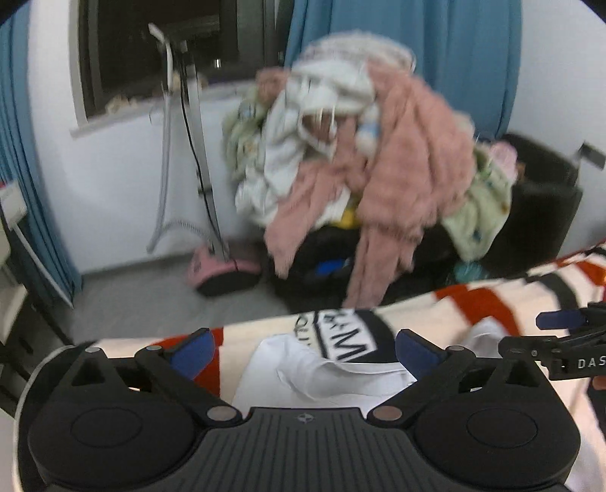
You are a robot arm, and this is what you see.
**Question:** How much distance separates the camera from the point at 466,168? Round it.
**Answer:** 68 cm

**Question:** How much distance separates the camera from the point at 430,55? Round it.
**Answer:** 94 cm

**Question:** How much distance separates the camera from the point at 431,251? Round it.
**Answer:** 81 cm

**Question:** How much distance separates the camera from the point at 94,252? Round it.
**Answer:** 111 cm

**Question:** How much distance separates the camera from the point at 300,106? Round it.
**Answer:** 62 cm

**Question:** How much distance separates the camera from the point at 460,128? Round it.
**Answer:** 63 cm

